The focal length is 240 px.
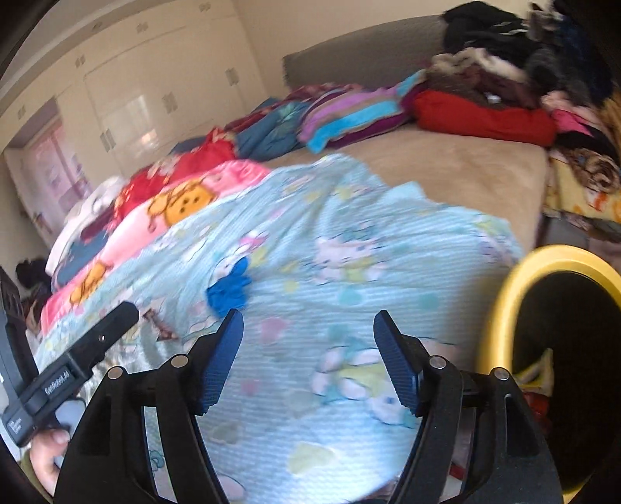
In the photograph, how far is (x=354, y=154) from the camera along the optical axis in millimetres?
611

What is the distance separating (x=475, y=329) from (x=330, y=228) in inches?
9.28

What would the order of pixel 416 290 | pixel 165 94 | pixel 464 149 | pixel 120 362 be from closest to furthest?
pixel 416 290 < pixel 120 362 < pixel 464 149 < pixel 165 94

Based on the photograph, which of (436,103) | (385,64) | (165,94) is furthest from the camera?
(165,94)

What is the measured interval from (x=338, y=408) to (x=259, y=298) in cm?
16.3

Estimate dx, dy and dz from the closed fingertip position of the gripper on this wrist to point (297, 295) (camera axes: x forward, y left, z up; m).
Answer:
(0.139, 0.014, -0.010)

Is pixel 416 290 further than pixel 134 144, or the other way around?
pixel 134 144

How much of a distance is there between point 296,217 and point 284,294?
16.4 centimetres

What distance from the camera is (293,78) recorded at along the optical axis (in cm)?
178.3

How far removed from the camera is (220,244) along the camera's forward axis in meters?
0.404

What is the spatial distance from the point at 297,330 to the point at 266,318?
1.69 inches

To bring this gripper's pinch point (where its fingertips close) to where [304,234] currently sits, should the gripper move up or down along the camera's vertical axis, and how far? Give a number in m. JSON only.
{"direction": "up", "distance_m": 0.067}

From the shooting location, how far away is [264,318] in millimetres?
255

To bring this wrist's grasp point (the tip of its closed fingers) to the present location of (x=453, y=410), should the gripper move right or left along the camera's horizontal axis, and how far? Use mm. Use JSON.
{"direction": "right", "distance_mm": 41}

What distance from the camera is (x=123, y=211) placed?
0.644m

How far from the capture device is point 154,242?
1.679 ft

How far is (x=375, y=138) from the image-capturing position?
687 millimetres

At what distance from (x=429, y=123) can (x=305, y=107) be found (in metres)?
0.501

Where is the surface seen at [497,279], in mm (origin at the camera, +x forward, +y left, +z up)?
(205, -213, -28)

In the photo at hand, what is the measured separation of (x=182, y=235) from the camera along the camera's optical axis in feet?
1.673

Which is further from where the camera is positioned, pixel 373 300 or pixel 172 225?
pixel 172 225

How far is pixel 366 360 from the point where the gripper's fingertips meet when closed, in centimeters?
9.1

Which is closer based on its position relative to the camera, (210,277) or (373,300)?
(373,300)

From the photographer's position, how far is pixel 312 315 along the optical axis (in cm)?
24.1

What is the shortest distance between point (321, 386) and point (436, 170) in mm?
449

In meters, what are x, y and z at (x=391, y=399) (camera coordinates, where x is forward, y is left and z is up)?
(0.158, -0.067, -0.117)

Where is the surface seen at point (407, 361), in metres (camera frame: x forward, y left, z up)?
(0.075, -0.036, -0.039)
